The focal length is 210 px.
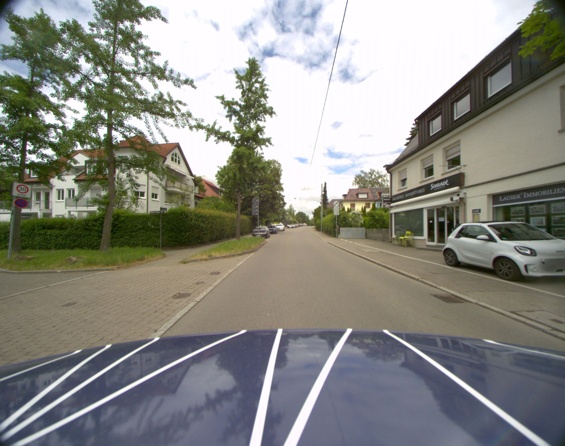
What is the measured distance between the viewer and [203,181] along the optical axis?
46.1 m

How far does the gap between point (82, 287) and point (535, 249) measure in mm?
12079

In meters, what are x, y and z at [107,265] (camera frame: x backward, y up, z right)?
(-7.34, -1.54, -6.34)

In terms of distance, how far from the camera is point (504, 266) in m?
5.42

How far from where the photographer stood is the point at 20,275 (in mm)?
7198

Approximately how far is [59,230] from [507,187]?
23708 millimetres

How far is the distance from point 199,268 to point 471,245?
30.7ft

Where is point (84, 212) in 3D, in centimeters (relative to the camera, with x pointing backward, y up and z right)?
(-1983, 105, -1929)

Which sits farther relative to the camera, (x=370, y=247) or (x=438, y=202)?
(x=370, y=247)

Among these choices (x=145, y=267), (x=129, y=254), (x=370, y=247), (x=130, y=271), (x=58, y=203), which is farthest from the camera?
(x=58, y=203)

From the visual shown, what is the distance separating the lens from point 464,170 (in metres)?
10.2

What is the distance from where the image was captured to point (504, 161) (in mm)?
8306

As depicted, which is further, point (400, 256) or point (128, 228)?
point (128, 228)

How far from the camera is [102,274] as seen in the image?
6979 mm

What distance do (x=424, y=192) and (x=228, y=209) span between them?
2181 cm

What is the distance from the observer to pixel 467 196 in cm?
997

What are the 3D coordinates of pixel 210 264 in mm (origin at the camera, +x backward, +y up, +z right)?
(-8761, -1793, -3108)

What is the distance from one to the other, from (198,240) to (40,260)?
745cm

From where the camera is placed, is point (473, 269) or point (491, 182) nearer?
point (473, 269)

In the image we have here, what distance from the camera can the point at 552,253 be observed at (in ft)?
16.4

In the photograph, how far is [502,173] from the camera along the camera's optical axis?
8382 millimetres

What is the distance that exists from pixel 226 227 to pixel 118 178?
1154 centimetres

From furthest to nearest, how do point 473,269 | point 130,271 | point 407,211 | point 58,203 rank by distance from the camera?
point 58,203 > point 407,211 > point 130,271 > point 473,269
